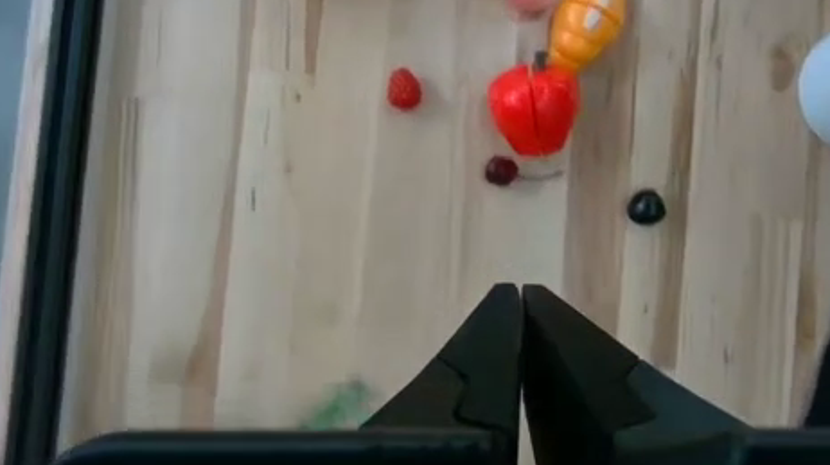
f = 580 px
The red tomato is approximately 5.4 centimeters in width.
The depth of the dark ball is 39.1 centimeters.
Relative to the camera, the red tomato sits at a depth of 35.5 centimeters.
